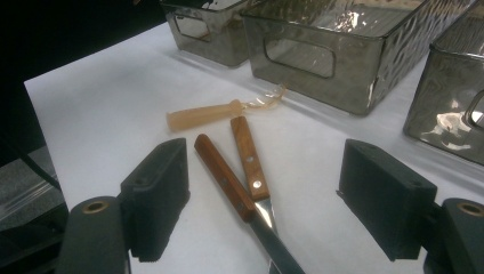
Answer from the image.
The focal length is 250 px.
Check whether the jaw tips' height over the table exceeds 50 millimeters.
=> yes
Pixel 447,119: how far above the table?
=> approximately 31 millimeters
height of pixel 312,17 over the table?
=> approximately 20 millimeters
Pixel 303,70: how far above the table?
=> approximately 33 millimeters
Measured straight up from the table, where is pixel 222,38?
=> approximately 41 millimeters
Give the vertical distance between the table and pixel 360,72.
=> approximately 47 millimeters
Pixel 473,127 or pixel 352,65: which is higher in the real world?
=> pixel 352,65
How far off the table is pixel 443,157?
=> approximately 0 millimeters
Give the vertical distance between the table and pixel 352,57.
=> approximately 60 millimeters
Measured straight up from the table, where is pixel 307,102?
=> approximately 0 millimeters
